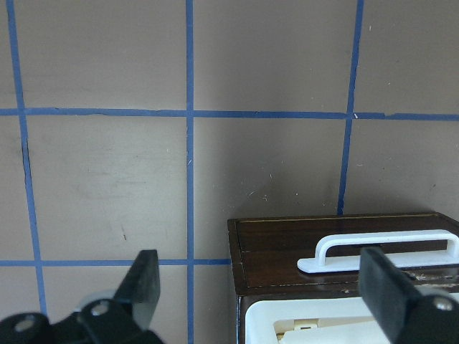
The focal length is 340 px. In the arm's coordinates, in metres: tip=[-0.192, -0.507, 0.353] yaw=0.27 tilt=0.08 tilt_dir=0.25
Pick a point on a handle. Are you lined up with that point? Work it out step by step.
Handle: pixel (427, 258)
Spot straight below the gripper: (229, 148)
Gap right in the picture ≈ 0.239 m
Gap up in the picture ≈ -0.124 m
Picture right, in the arm's axes = (cos(yaw), sin(yaw)) = (cos(0.27), sin(0.27)) = (0.964, 0.267)
Picture up, in the arm's axes = (-sin(yaw), cos(yaw)) = (-0.267, 0.964)
Move = gap right × picture right + gap up × picture up = 0.239 × (0.964, 0.267) + (-0.124) × (-0.267, 0.964) = (0.264, -0.056) m
Goal = tip + move = (-0.192, -0.507) + (0.264, -0.056) = (0.072, -0.563) m
Distance to move = √(0.264² + (-0.056)²) = 0.270 m
Lined up (within 0.02 m)? 0.270 ≥ 0.02, so no
